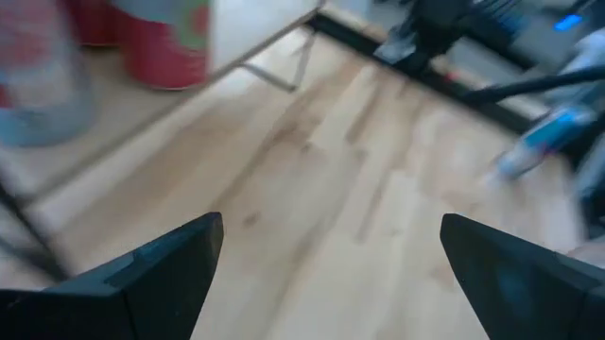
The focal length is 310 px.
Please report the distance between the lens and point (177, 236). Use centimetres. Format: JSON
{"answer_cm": 8.4}
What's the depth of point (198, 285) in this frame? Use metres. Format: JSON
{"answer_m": 0.088}
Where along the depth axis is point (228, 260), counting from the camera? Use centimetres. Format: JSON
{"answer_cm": 31.8}
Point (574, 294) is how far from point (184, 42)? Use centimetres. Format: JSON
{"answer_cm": 22.6}
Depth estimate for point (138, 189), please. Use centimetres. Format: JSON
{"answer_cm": 34.1}
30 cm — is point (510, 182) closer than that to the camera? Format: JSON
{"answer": false}
